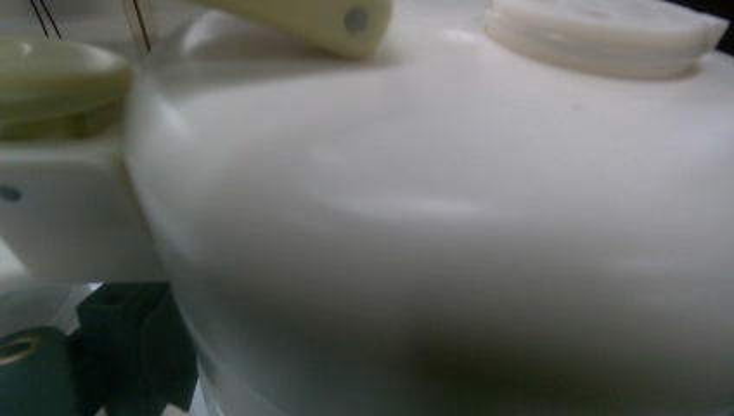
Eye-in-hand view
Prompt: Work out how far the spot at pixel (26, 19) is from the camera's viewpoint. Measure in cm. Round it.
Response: Around 95 centimetres

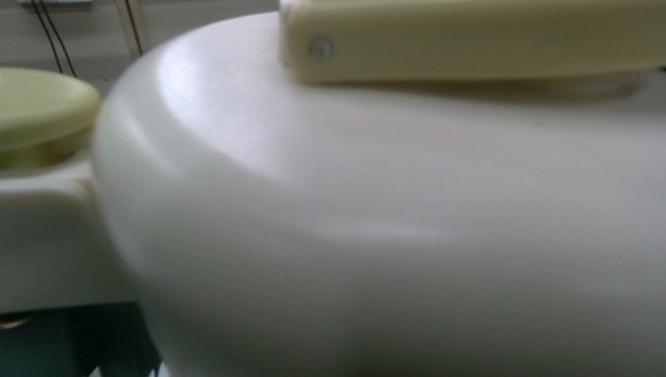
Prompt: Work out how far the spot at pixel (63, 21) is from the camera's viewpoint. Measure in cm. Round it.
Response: Around 99 centimetres

